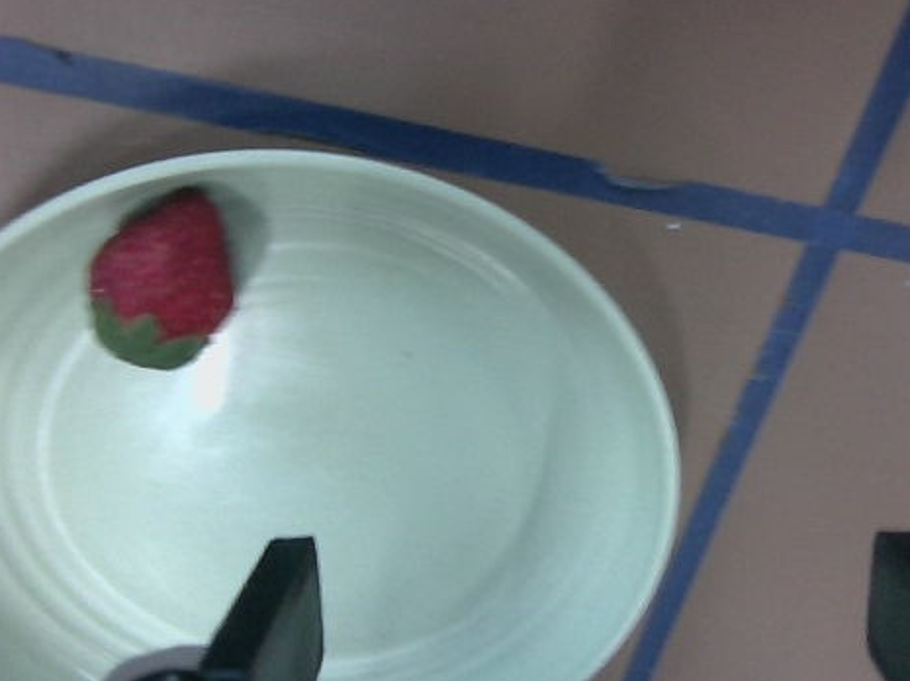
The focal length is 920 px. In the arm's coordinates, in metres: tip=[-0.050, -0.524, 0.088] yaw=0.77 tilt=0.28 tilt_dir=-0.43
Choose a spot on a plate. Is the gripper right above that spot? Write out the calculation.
Plate: pixel (421, 392)
Spot straight below the gripper: (545, 344)
Error right in the picture ≈ -0.032 m
Error up in the picture ≈ -0.015 m
Picture right, in the arm's axes = (cos(yaw), sin(yaw)) = (cos(0.77), sin(0.77)) = (0.718, 0.696)
Picture up, in the arm's axes = (-sin(yaw), cos(yaw)) = (-0.696, 0.718)
Move = error right · picture right + error up · picture up = -0.032 · (0.718, 0.696) + (-0.015) · (-0.696, 0.718) = (-0.013, -0.033) m
Target = tip + move = (-0.050, -0.524) + (-0.013, -0.033) = (-0.063, -0.557) m
Length of the move = √((-0.013)² + (-0.033)²) = 0.035 m
Lined up (within 0.02 m)? 0.035 ≥ 0.02, so no
